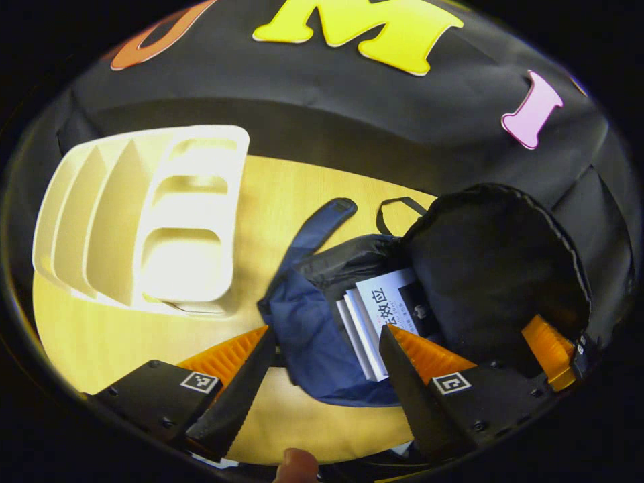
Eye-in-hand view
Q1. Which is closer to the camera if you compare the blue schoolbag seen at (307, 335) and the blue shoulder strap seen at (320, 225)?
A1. The blue schoolbag

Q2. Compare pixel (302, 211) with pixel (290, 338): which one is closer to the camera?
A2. Pixel (290, 338)

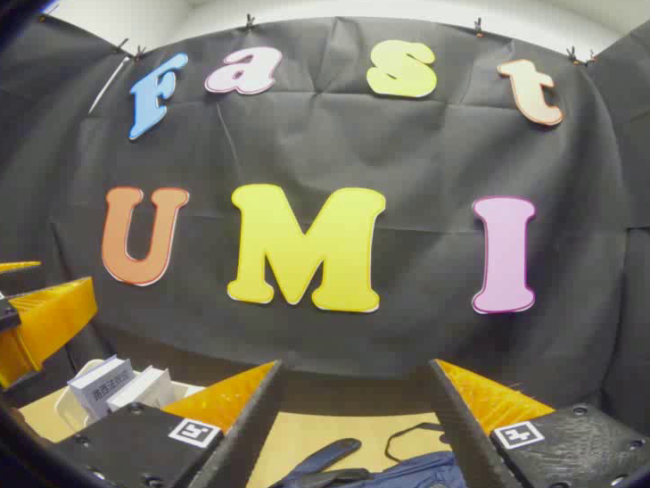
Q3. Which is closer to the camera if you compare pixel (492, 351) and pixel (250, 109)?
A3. Pixel (492, 351)

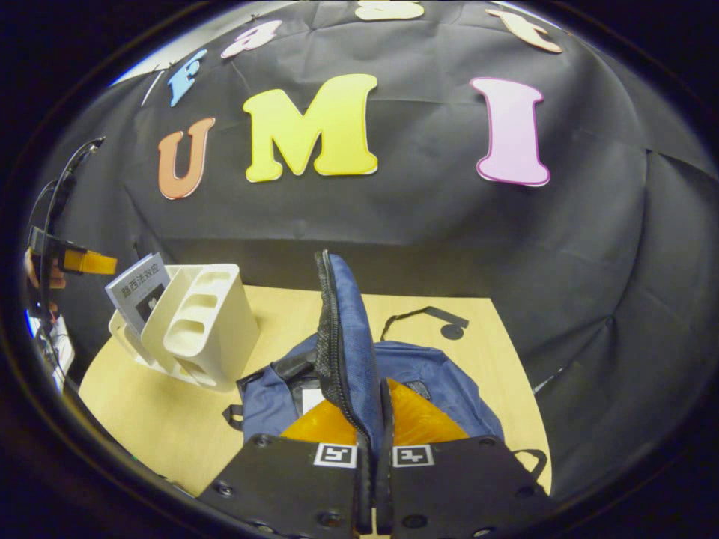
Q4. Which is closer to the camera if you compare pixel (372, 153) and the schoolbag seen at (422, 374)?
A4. The schoolbag seen at (422, 374)

